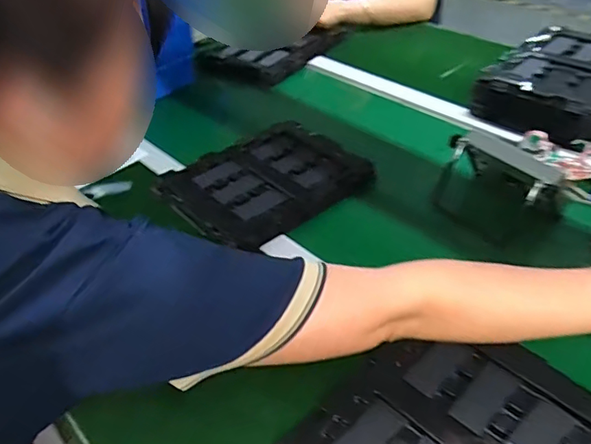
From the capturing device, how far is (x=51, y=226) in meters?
0.403

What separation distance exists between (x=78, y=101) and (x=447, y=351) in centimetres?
42.5

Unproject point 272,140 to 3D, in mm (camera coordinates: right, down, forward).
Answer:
(-40, -139, 904)

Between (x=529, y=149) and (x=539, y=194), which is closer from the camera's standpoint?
(x=539, y=194)

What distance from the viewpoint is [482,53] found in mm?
1220

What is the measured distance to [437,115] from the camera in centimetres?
93.5

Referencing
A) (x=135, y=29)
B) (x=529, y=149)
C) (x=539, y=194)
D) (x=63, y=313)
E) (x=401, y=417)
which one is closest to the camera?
(x=63, y=313)

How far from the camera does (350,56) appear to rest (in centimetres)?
118.3

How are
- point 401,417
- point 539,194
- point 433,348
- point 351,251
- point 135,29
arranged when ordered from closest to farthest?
1. point 135,29
2. point 401,417
3. point 433,348
4. point 539,194
5. point 351,251

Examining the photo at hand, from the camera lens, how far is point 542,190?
2.120 feet

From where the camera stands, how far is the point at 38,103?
387 mm

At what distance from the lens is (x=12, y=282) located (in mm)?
381

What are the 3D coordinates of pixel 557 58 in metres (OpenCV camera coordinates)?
(0.455, -0.283, 0.917)

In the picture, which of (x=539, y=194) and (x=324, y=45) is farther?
(x=324, y=45)

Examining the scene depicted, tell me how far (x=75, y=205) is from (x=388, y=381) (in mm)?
342

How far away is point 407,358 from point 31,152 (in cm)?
40.3

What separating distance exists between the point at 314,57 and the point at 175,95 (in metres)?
0.311

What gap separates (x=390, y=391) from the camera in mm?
526

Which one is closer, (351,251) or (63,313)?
(63,313)

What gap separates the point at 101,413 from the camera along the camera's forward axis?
542 millimetres

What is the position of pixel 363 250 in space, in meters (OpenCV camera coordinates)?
(0.092, 0.039, 0.713)

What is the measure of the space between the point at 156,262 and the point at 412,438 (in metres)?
0.287

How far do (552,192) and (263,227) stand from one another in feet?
1.220
